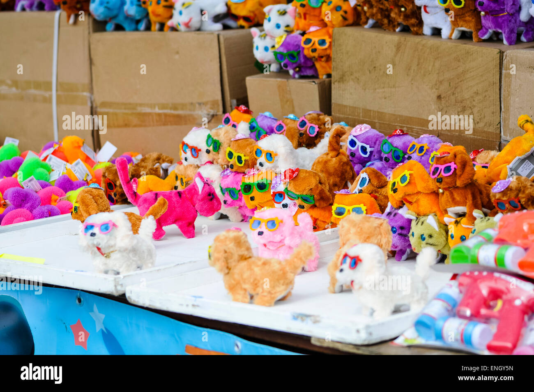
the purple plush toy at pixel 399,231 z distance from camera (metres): 2.0
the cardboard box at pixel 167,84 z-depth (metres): 2.9
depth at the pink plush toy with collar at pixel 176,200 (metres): 2.2
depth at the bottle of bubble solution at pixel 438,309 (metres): 1.6
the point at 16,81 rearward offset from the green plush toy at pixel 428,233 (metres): 1.5
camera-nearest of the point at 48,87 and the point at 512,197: point at 512,197
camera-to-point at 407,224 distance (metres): 2.0
